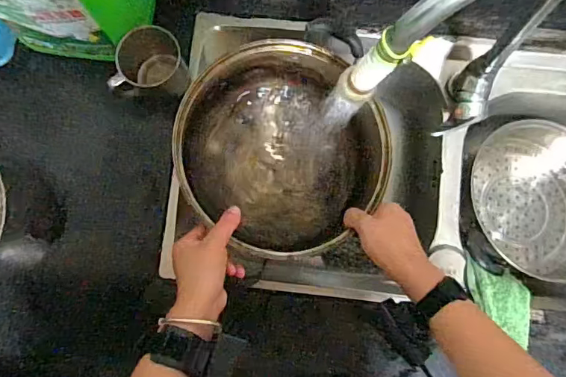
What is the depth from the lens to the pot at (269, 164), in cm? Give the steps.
Edges: (281, 39), (281, 258)
Actual size parallel to the image plane ~ 27.7 cm
Size in the image = 258 - 39 = 219 px
Focal length ~ 470 px
Distance from the camera = focal length * actual size / size in the image = 470 * 27.7 / 219 = 59.4 cm
